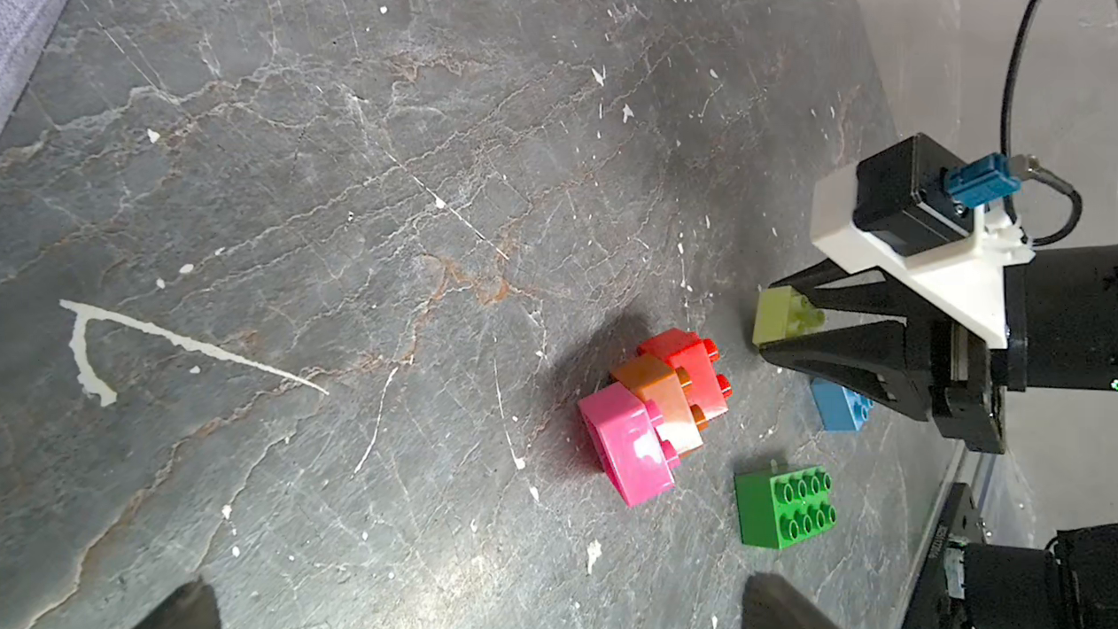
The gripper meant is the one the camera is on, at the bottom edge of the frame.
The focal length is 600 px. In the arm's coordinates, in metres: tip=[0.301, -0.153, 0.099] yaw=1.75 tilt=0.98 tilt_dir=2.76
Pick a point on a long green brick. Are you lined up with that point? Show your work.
Long green brick: pixel (787, 511)
Where the gripper would land if lowered vertically: (284, 566)
Error right in the image ≈ 0.254 m
Error up in the image ≈ 0.007 m
Image right, in the arm's axes = (cos(yaw), sin(yaw)) = (cos(1.75), sin(1.75)) = (-0.178, 0.984)
Image up, in the arm's axes = (-sin(yaw), cos(yaw)) = (-0.984, -0.178)
Move = error right × image right + error up × image up = 0.254 × (-0.178, 0.984) + 0.007 × (-0.984, -0.178) = (-0.052, 0.249) m
Goal = tip + move = (0.301, -0.153) + (-0.052, 0.249) = (0.249, 0.096) m
Distance to move = √((-0.052)² + 0.249²) = 0.254 m
Lined up (within 0.02 m)? 0.254 ≥ 0.02, so no
